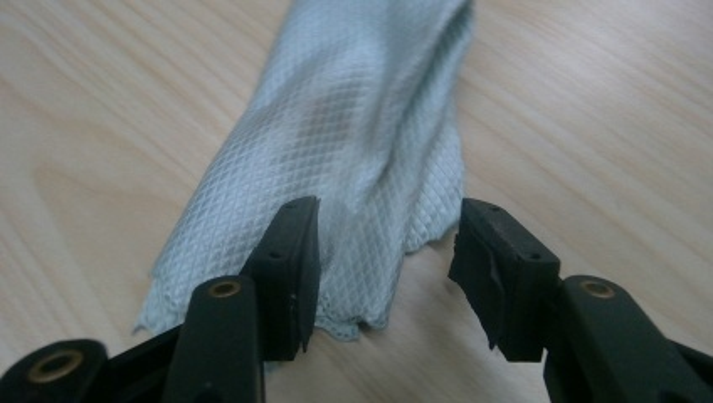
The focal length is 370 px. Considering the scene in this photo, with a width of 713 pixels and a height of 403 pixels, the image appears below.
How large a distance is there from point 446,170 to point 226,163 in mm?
62

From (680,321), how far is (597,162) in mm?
56

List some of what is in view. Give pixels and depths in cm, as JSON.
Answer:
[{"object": "pale blue cloth", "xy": [362, 151], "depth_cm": 10.5}, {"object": "light wooden counter", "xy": [589, 108], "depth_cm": 13.8}]

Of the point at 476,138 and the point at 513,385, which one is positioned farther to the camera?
the point at 476,138

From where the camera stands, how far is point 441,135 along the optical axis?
4.37 inches

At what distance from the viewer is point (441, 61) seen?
12.6 cm

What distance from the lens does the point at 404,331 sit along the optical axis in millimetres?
109

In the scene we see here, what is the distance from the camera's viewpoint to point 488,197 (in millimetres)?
125

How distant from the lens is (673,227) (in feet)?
0.401

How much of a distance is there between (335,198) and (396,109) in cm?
3.4

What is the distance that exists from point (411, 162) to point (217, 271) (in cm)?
5.9

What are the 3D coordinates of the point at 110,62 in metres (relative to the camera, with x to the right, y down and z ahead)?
(-0.095, -0.054, 0.141)

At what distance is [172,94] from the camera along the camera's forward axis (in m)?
0.136

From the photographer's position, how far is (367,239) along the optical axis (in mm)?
95

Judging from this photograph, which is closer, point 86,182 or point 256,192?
point 256,192

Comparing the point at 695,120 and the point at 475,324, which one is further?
the point at 695,120

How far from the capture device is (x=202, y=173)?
0.410 feet

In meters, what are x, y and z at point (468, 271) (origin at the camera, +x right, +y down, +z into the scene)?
(0.027, 0.017, 0.087)
